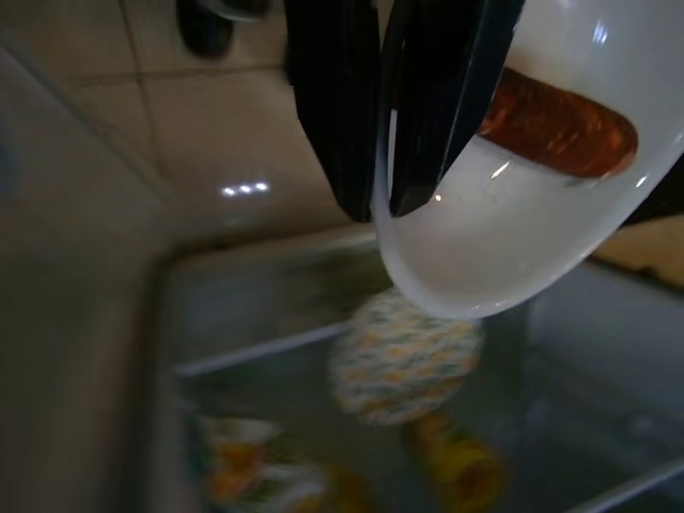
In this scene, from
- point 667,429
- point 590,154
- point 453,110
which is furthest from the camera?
point 667,429

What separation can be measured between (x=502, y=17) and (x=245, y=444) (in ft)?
0.99

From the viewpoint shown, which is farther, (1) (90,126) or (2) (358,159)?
(1) (90,126)

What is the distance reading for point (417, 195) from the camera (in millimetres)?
86

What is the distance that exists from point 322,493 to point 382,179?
0.29m

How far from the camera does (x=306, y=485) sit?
298 mm

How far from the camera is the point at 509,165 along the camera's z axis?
0.16 m

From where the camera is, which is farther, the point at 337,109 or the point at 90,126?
the point at 90,126

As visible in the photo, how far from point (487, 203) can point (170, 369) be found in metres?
0.23

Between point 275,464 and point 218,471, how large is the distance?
0.04 m

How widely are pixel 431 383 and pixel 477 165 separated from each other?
26.4 cm

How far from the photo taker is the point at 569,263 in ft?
0.46

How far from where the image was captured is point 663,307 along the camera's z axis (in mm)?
298

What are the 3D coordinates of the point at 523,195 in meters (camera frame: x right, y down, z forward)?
(0.066, -0.026, 0.156)

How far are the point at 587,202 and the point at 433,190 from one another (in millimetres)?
90

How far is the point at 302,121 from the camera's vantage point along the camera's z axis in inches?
2.95

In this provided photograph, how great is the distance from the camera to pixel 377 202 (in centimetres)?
8.9

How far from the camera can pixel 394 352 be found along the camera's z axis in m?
0.35

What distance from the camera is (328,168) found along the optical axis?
0.08 metres

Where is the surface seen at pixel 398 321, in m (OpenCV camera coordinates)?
(0.043, 0.045, 0.341)

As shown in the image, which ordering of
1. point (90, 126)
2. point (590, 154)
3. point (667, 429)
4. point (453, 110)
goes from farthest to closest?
point (90, 126), point (667, 429), point (590, 154), point (453, 110)

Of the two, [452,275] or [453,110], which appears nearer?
[453,110]

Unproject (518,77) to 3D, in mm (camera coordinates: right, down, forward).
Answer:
(50, -53, 119)
